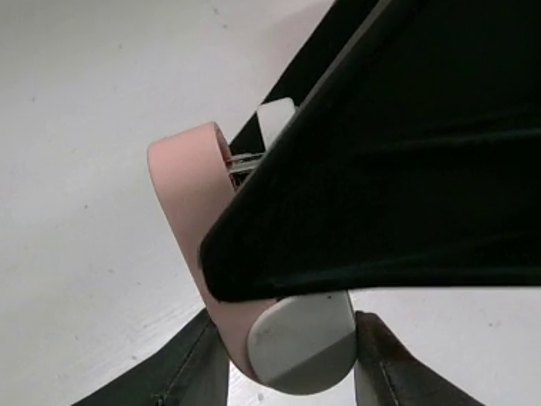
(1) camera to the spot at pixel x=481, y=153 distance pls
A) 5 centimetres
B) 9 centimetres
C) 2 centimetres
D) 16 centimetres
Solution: B) 9 centimetres
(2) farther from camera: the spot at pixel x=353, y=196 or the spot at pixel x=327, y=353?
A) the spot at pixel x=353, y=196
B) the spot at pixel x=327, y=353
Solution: B) the spot at pixel x=327, y=353
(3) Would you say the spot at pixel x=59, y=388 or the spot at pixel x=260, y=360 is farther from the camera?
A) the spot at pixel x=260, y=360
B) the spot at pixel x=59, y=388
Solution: B) the spot at pixel x=59, y=388
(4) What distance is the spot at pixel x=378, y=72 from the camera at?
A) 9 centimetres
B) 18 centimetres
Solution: A) 9 centimetres
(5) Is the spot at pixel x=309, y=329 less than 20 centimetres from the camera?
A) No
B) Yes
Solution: B) Yes
